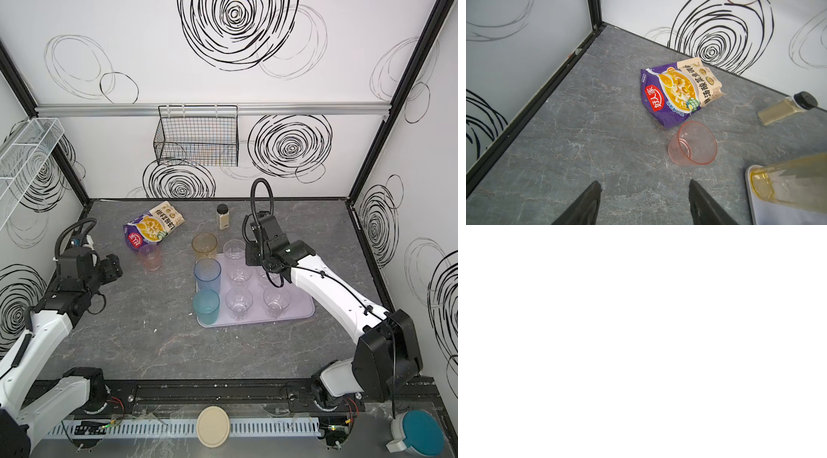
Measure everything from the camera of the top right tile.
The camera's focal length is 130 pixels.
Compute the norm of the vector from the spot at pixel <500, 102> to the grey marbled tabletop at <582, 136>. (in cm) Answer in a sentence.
Going straight from the spot at pixel <500, 102> to the grey marbled tabletop at <582, 136> covers 18.1 centimeters.
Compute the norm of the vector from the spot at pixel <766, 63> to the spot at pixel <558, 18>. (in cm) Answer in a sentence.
Going straight from the spot at pixel <766, 63> to the spot at pixel <558, 18> covers 66.3 centimeters.
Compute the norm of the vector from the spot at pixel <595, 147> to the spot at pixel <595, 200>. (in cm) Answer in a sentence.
Going straight from the spot at pixel <595, 147> to the spot at pixel <595, 200> covers 18.7 centimeters.
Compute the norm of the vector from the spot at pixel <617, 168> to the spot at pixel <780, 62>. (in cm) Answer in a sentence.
Going straight from the spot at pixel <617, 168> to the spot at pixel <780, 62> covers 60.3 centimeters.
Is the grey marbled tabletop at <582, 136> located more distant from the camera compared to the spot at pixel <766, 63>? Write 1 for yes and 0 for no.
0
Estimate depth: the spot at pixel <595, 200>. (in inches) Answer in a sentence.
The camera sees the spot at pixel <595, 200> at a depth of 3.3 inches.
